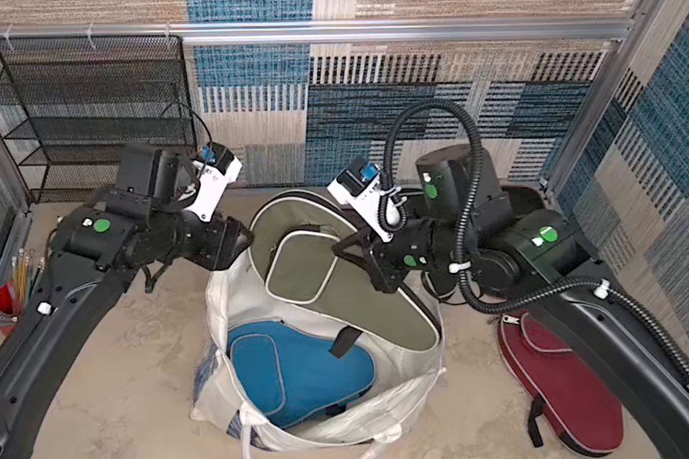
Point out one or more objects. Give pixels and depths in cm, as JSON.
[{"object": "black wire mesh shelf", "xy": [55, 93], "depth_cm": 107.5}]
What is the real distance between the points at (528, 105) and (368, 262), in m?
0.728
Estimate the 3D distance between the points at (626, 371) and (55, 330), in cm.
47.1
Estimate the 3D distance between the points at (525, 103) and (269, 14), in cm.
54.9
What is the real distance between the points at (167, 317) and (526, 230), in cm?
69.9
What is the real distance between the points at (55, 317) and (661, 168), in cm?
97.7
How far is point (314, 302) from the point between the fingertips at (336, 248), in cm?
10.4
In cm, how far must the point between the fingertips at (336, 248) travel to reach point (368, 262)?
10.7
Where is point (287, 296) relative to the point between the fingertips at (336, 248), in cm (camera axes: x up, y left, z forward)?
-6.8, 5.9, 6.4
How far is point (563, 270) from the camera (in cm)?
47.0
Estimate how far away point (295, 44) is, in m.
1.001
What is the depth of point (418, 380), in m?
0.706
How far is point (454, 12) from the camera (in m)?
0.961
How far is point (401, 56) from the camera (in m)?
1.029
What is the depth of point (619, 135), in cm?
104.0
